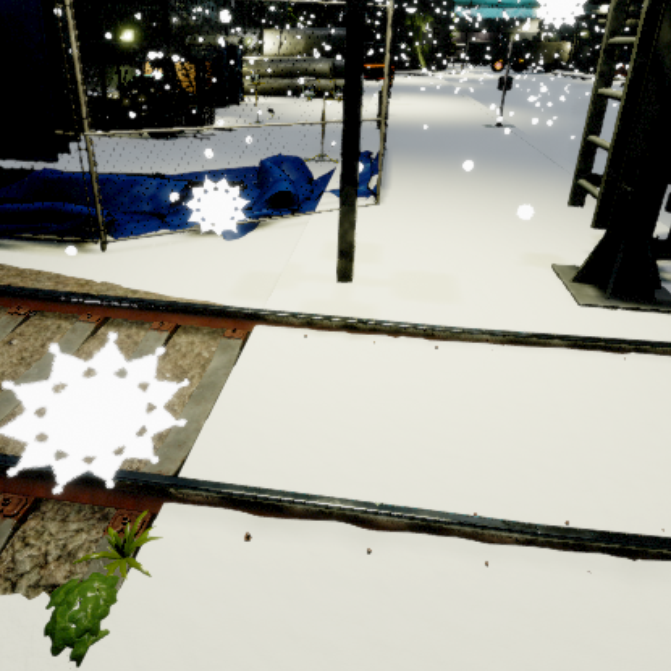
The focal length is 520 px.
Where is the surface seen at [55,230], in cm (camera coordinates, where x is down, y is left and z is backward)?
(-147, 385, -681)

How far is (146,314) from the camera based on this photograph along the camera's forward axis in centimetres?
492

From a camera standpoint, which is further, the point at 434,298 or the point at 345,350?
the point at 434,298

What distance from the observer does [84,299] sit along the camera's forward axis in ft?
16.2

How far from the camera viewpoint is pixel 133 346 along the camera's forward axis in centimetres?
466

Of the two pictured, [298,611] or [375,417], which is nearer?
[298,611]

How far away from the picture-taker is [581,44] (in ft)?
217

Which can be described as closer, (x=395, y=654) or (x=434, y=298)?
(x=395, y=654)

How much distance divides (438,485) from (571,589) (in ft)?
2.69

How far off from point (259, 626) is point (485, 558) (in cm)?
119

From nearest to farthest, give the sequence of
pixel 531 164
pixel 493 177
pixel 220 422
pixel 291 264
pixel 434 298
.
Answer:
pixel 220 422
pixel 434 298
pixel 291 264
pixel 493 177
pixel 531 164

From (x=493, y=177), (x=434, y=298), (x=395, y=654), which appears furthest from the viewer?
(x=493, y=177)

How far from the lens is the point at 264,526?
3.00 metres

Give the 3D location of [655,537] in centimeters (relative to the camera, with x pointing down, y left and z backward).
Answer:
(101, -165, -292)

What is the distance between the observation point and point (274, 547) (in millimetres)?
2881

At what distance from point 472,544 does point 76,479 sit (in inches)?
88.8

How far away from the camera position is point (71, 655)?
7.84 feet

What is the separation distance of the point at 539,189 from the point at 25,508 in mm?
9514

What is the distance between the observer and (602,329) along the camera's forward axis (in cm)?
506

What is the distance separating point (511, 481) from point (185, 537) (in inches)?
76.4

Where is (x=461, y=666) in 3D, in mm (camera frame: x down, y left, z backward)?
(1377, -527, -2436)

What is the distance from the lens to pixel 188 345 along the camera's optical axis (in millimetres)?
4742

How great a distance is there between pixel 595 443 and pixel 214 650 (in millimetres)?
2663
